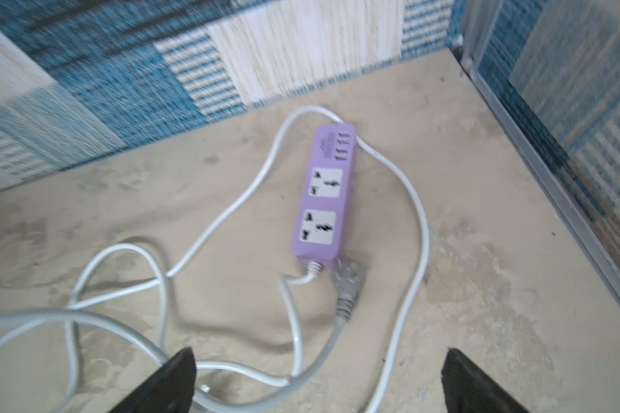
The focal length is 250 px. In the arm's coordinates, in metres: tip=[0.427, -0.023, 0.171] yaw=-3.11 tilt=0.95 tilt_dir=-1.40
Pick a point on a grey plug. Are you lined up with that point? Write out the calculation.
Grey plug: at (350, 273)
Going straight down, the gripper lands at: (353, 365)
Error right in the picture: about 0.001 m
Error up in the picture: about 0.080 m
Picture right, in the arm's axes = (cos(yaw), sin(yaw)) = (cos(-3.11), sin(-3.11)) = (-1.000, -0.032)
Picture up, in the arm's axes = (-sin(yaw), cos(yaw)) = (0.032, -1.000)
Move = error right * picture right + error up * picture up = 0.001 * (-1.000, -0.032) + 0.080 * (0.032, -1.000) = (0.002, -0.080) m
Goal = tip + move = (0.427, -0.023) + (0.002, -0.080) = (0.429, -0.103) m
Distance to move = sqrt(0.002^2 + (-0.080)^2) = 0.080 m
Lined up (within 0.02 m)? 0.080 >= 0.02, so no
